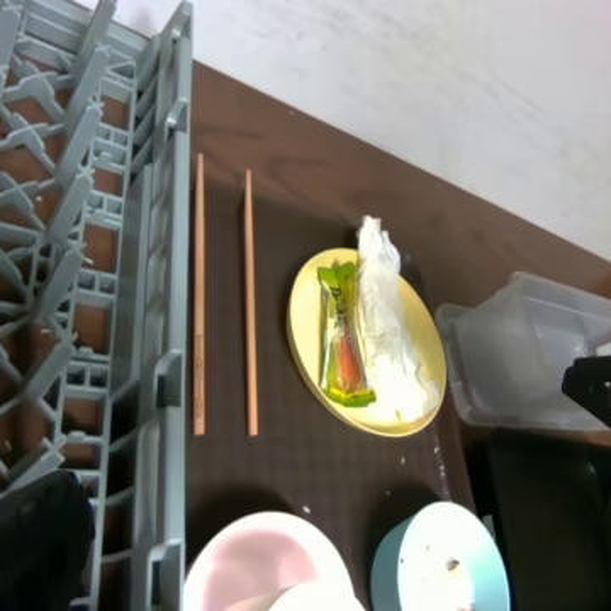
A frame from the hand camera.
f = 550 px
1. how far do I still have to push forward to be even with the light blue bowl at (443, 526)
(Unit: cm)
25.9 cm more.
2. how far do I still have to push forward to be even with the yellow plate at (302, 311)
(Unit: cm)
36.0 cm more.
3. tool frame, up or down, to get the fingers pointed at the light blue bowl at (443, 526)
Move down.
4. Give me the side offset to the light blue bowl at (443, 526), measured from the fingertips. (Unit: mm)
Looks like 83 mm to the right.
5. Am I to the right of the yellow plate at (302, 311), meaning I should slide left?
Yes
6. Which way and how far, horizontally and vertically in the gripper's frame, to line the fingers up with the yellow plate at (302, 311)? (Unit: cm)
Go 3.6 cm to the left and 14.4 cm down.
